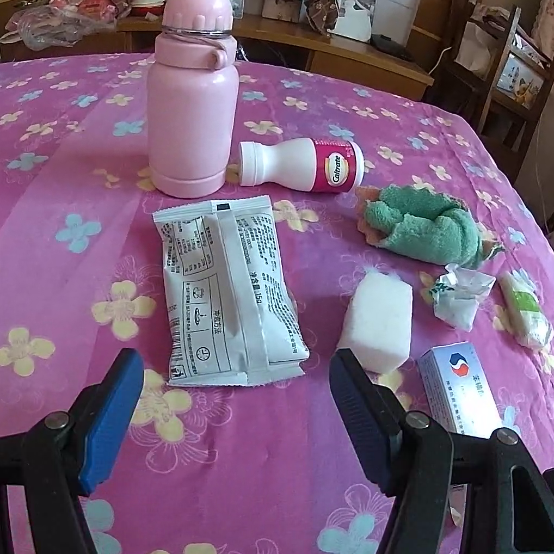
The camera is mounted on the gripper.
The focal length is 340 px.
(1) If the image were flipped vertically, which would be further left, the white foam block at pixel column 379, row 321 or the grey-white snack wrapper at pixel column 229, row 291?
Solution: the grey-white snack wrapper
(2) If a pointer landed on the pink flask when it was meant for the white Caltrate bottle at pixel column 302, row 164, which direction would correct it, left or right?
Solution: right
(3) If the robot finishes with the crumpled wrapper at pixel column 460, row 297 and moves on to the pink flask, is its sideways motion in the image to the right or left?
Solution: left
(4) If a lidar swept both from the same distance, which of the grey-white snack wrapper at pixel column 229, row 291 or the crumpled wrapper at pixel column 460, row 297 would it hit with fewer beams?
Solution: the crumpled wrapper
